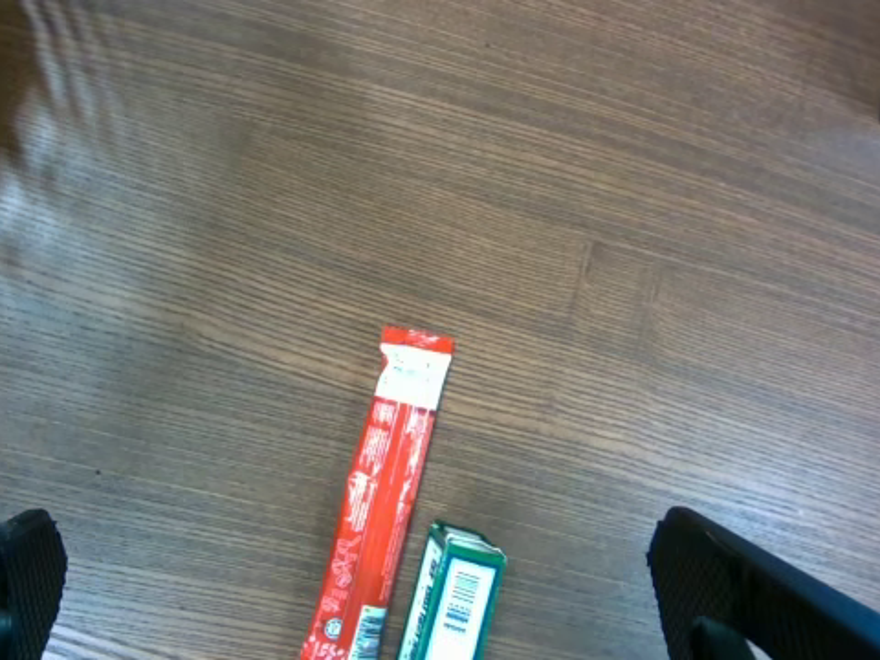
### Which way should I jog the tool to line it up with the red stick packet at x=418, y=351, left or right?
It's right for the red stick packet at x=418, y=351.

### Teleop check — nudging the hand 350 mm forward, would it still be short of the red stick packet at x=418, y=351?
nope

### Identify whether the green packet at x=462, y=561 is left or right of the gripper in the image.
Hmm, right.

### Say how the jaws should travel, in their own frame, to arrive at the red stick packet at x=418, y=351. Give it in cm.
Shift 2.5 cm right, 4.7 cm down and 15.4 cm forward.

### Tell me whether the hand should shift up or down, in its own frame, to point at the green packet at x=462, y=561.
In the tool frame, pointing straight at the green packet at x=462, y=561 requires the gripper to move down.

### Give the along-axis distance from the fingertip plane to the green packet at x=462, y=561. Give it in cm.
Something like 9.2 cm.

